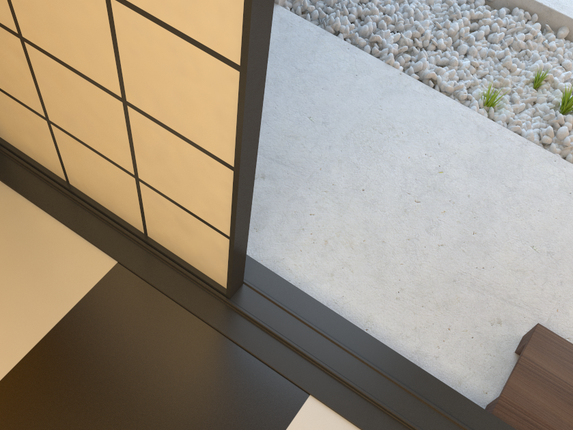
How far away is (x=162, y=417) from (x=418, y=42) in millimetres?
1881

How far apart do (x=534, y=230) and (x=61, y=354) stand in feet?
5.22

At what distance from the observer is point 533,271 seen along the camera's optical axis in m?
2.02

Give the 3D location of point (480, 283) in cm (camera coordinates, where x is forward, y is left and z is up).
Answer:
(197, -63, -22)

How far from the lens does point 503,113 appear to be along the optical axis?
2.47 meters

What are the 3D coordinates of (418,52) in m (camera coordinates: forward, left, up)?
(2.61, -0.55, 0.67)

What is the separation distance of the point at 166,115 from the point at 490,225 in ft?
4.25

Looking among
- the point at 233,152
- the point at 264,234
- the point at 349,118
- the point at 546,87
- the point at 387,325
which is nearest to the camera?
the point at 233,152

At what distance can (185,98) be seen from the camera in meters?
1.18

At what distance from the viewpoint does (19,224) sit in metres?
1.74

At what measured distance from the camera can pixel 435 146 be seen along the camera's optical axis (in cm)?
229

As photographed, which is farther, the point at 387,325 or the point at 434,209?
the point at 434,209

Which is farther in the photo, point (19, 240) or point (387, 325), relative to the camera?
point (387, 325)

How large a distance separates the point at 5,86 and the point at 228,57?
863 mm

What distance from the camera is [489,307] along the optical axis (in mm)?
1921

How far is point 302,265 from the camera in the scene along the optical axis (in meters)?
1.93

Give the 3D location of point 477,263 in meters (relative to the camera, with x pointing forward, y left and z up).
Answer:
(2.01, -0.63, -0.16)

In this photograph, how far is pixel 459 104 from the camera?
243cm

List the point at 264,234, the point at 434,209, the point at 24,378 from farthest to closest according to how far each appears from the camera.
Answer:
the point at 434,209 > the point at 264,234 > the point at 24,378

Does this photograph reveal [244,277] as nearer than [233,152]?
No

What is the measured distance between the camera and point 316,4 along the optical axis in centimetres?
271

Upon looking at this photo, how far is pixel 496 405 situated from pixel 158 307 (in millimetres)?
972

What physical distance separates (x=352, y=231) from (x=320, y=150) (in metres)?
0.35
